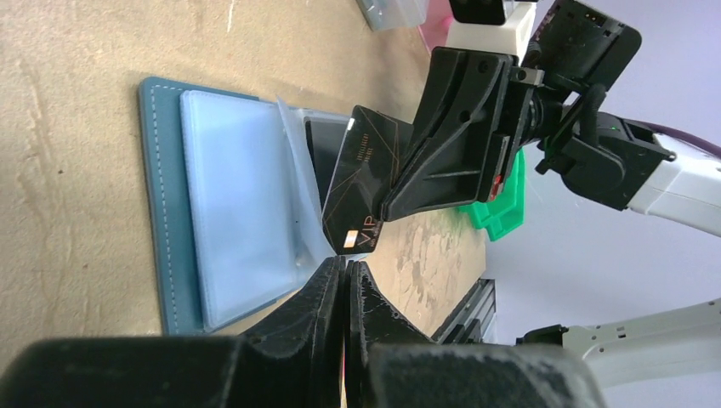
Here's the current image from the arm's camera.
[request] Exercise: find the lateral displacement from the fingertips to the mint-green holder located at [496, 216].
[reply] 19.9cm right
[request] Along the gripper's pointing direction, how far is the fingertip plane from the mint-green holder?
[reply] roughly 26.6cm
[request] the dark credit card less than 5cm from the end effector fingertips
[reply] nope
